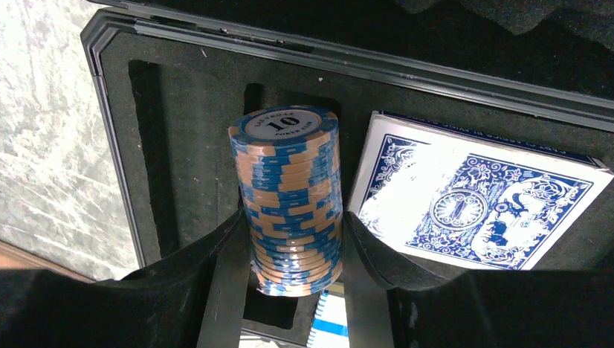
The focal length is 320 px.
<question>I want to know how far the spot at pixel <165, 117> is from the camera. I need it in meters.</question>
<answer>0.169 m</answer>
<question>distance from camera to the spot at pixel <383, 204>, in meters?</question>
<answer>0.143 m</answer>
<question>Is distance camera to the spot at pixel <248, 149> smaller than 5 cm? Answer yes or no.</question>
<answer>No</answer>
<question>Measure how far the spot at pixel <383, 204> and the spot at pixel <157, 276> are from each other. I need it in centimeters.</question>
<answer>9.9 cm</answer>
